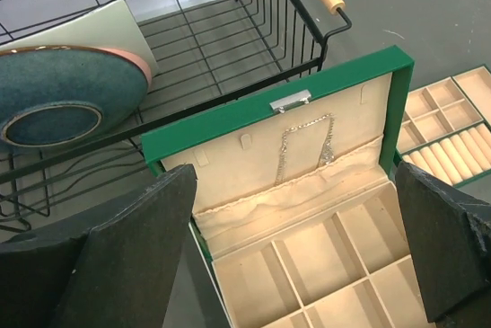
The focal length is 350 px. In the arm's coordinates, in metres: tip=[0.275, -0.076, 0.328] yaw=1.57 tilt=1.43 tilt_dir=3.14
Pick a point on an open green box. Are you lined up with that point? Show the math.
Open green box: pixel (269, 113)
Where the gripper would land if it went straight down: (290, 281)
Offset right in the image ≈ -0.018 m
Offset up in the image ≈ 0.088 m
Image right, in the arm's axes = (cos(yaw), sin(yaw)) = (cos(1.57), sin(1.57)) = (0.001, 1.000)
Image up, in the arm's axes = (-sin(yaw), cos(yaw)) = (-1.000, 0.001)
Move = offset right × image right + offset up × image up = -0.018 × (0.001, 1.000) + 0.088 × (-1.000, 0.001) = (-0.088, -0.018) m
Goal = tip + move = (0.275, -0.076) + (-0.088, -0.018) = (0.187, -0.094) m
Distance to move = √((-0.088)² + (-0.018)²) = 0.090 m
Lined up (within 0.02 m)? 0.090 ≥ 0.02, so no
